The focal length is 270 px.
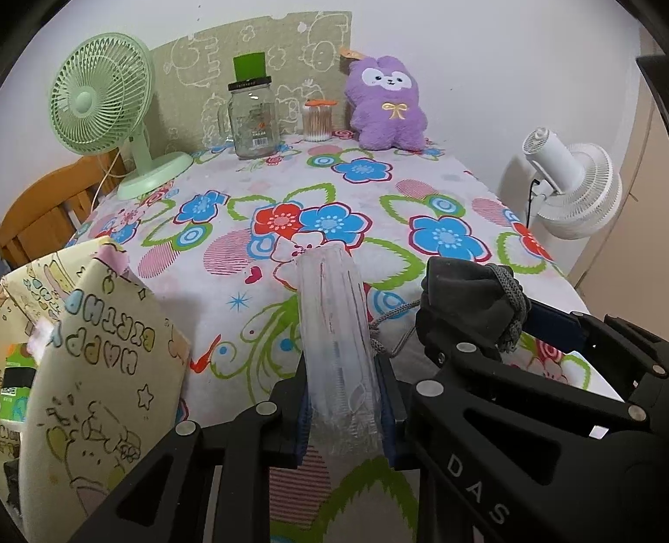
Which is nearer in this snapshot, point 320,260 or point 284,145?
point 320,260

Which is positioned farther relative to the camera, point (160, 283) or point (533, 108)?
point (533, 108)

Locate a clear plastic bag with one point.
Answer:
(335,334)

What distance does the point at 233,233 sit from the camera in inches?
10.02

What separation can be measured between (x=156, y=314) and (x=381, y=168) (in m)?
0.333

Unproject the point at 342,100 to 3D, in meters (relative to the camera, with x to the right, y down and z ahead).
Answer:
(0.014, -0.364, 0.482)

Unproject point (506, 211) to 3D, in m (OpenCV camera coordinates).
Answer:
(0.217, -0.080, 0.284)

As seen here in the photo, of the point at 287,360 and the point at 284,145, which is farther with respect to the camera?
the point at 284,145

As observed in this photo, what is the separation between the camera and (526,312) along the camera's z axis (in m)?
0.108

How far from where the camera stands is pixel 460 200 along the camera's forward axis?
11.64 inches

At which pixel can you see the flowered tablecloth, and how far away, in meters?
(296, 195), 0.304 meters

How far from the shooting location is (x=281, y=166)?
1.235 ft

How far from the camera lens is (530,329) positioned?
11.5 cm

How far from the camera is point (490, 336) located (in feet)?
0.341

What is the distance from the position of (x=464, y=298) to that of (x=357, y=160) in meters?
0.322

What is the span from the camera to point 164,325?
12.9 centimetres

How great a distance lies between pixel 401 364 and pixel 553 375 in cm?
11.7

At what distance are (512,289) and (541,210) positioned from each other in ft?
2.004

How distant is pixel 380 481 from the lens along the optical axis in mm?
102
